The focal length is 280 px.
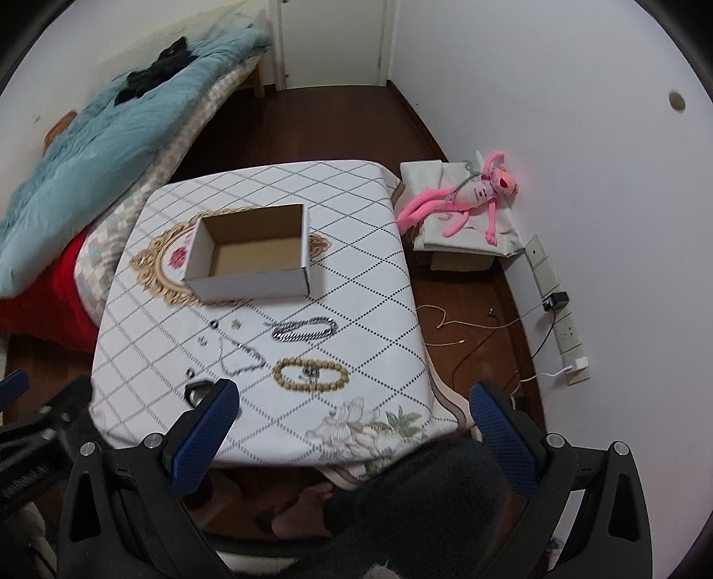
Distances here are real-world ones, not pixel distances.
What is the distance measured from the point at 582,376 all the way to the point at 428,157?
4.203 ft

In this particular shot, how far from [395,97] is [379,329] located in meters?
2.154

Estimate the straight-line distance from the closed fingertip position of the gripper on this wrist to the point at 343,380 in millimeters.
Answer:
222

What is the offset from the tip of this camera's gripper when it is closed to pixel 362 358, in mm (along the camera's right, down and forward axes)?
(8, 38, 231)

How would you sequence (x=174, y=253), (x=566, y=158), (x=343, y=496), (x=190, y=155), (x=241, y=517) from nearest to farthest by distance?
(x=343, y=496), (x=174, y=253), (x=566, y=158), (x=241, y=517), (x=190, y=155)

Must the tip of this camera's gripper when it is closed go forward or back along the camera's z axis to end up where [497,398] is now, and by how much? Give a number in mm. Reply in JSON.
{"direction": "back", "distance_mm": 42}

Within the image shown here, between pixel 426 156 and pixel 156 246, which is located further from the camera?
pixel 426 156

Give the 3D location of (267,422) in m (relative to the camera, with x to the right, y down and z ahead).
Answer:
(-0.111, 0.154, 0.315)

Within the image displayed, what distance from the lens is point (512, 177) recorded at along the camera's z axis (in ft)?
2.294

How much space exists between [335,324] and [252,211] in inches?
8.47

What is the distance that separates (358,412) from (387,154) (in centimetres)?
134.3

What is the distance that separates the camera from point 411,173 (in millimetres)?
912

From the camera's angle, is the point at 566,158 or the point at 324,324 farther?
the point at 566,158

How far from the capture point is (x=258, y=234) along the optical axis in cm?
42.9

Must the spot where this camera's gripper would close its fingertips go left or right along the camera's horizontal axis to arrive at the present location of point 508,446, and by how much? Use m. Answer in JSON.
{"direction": "right", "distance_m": 0.050}

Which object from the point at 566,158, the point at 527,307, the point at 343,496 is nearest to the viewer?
the point at 343,496

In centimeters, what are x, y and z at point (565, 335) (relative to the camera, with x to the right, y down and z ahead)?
(57.0, 8.8, 57.9)

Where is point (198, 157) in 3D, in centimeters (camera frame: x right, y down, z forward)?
(-92.6, -85.9, 126.7)

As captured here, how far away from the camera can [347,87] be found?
1.788 meters

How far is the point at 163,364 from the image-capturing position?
0.336m

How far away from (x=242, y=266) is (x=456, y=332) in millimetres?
692

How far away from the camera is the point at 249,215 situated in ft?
1.287

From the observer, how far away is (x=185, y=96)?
0.616m

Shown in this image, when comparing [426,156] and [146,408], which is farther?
[426,156]

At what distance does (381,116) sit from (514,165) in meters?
1.180

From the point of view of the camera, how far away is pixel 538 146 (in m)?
0.556

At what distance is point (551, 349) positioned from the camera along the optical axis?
644mm
